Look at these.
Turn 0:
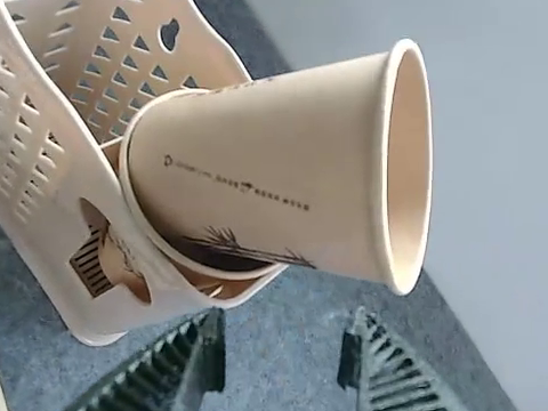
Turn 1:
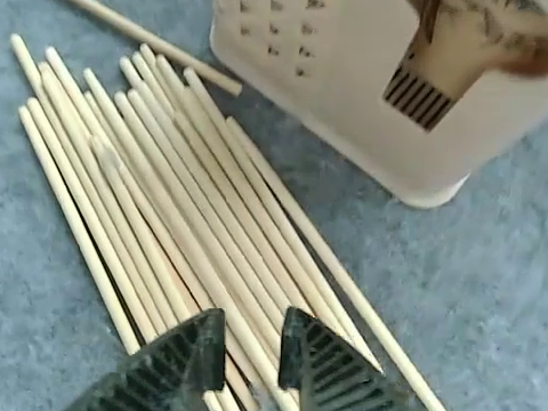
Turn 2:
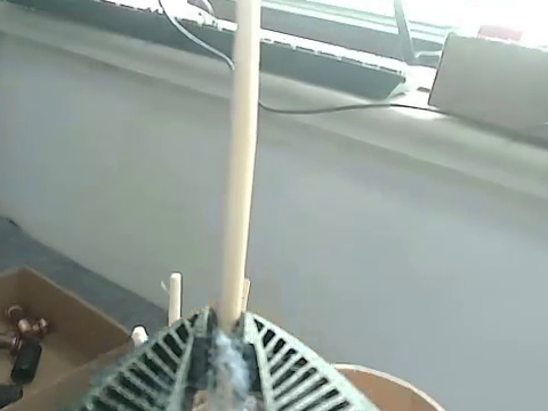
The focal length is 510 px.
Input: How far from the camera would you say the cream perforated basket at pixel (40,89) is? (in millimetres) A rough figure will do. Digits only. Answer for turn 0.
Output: 171
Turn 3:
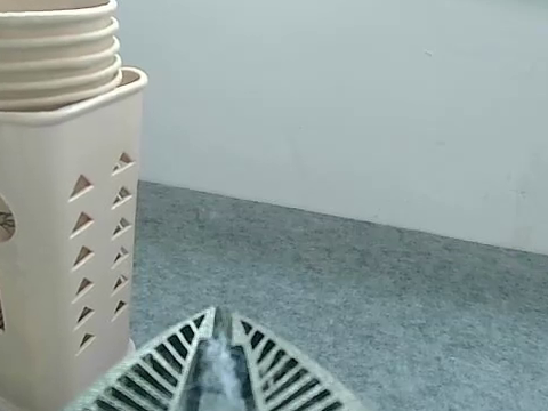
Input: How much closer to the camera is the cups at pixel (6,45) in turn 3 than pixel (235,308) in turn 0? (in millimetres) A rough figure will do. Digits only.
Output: 197
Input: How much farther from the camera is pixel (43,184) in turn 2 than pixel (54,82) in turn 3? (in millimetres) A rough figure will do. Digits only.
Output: 469
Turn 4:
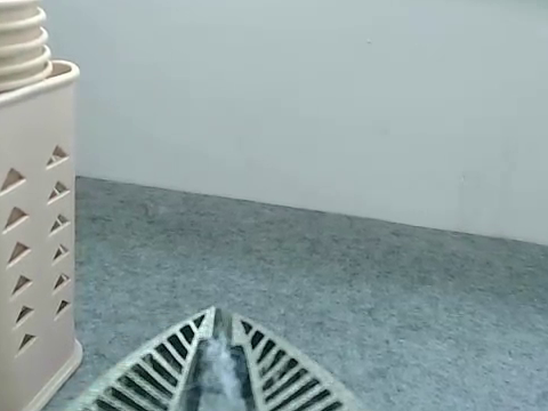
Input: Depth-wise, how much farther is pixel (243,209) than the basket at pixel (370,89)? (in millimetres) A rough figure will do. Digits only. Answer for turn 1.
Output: 32
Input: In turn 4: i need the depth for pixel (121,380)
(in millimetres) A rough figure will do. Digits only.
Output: 99
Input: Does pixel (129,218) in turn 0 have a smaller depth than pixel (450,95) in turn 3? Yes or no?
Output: Yes
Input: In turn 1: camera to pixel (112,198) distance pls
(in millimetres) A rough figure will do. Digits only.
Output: 229
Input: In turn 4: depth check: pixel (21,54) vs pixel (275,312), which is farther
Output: pixel (275,312)
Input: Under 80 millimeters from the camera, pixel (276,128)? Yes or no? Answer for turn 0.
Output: No
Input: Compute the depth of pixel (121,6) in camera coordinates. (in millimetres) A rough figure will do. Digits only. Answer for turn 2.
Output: 461
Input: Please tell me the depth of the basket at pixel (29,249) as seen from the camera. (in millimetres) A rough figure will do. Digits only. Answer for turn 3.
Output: 188
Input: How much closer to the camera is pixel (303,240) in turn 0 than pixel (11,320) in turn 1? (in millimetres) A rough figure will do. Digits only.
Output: 76
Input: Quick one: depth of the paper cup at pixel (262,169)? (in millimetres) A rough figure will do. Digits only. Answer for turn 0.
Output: 137
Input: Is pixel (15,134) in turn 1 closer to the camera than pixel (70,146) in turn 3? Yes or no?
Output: No
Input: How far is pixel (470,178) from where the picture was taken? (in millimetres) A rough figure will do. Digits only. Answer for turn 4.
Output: 476
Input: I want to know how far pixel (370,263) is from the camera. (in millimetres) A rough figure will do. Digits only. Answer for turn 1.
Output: 232
